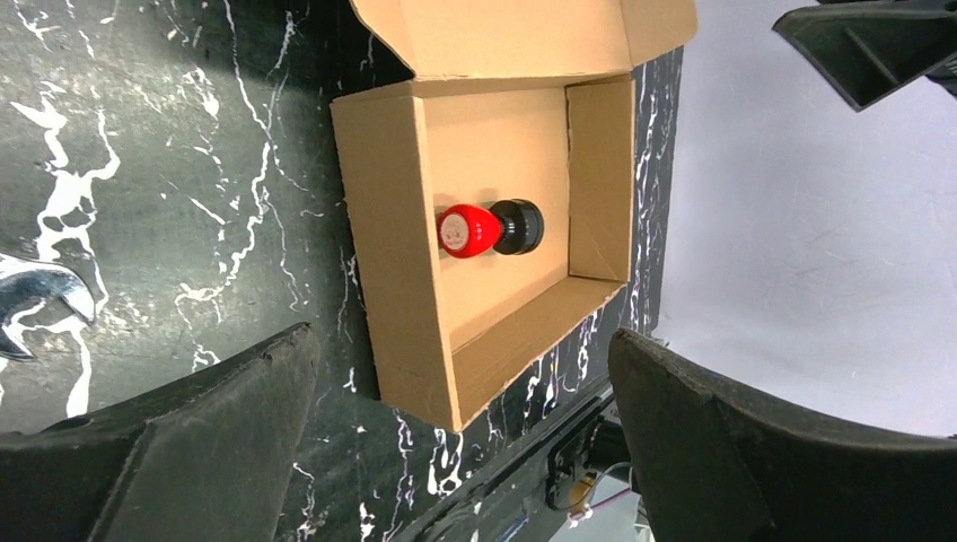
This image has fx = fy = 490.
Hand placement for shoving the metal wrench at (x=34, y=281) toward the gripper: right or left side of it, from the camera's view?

Left

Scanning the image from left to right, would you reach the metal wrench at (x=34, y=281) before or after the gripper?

Before

